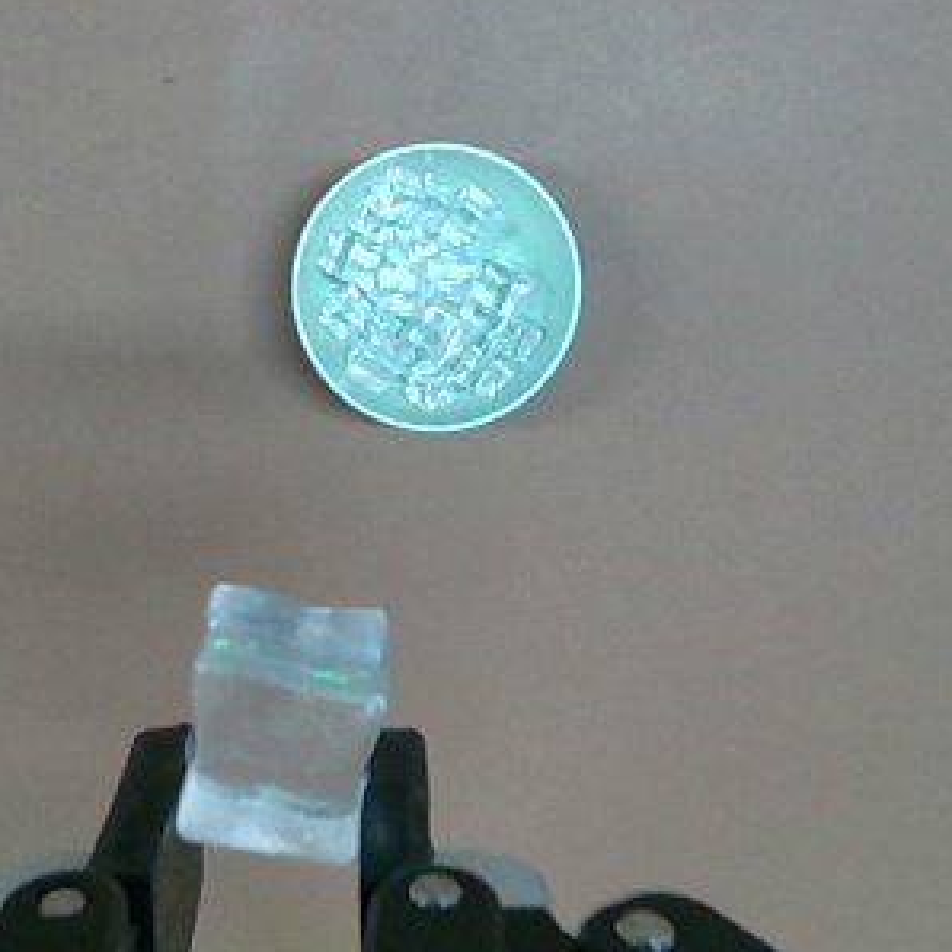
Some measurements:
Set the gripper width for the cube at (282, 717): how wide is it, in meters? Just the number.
0.023
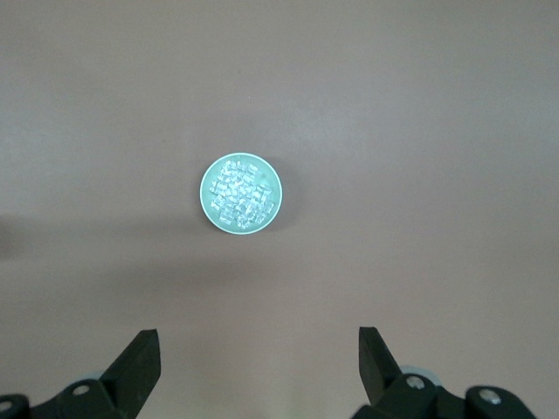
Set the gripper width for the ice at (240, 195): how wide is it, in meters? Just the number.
0.082
